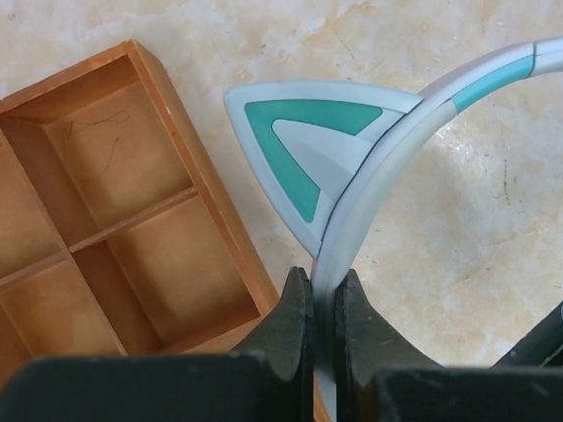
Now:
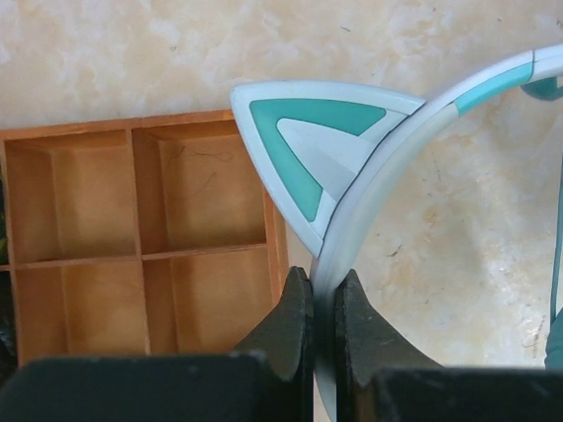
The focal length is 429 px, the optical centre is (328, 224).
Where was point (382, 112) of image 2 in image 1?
moved
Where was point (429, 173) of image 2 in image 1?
[341, 56]
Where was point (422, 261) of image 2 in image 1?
hidden
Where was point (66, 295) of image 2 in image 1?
[16, 323]
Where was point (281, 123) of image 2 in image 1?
moved
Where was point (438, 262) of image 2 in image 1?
hidden
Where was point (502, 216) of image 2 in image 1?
[430, 75]
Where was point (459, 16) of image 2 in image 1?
out of view
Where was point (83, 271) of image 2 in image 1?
[23, 292]
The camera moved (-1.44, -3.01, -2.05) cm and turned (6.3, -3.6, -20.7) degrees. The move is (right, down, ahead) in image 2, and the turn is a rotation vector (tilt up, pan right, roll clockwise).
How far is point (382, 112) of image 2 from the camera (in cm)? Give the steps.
Same point in image 1: it moved, so can't triangulate
Estimated depth ≈ 11.3 cm
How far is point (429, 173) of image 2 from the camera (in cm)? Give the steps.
Same point in image 1: (341, 56)
Lens distortion: small
Without the rotation = (341, 56) rotated by (-6.3, 3.6, 20.7) degrees = (415, 126)
Parallax in y = 126 − 173 = -47 px
Pixels from centre = 126 − 224 = -98 px
Depth = (focal length × move down − pixels from centre × move ahead) ÷ parallax = (429 × (-3.01) − (-98) × (-2.05)) ÷ (-47) = (-1291.29 − 200.9) ÷ (-47) = -1492.19 ÷ (-47) = 31.7 cm
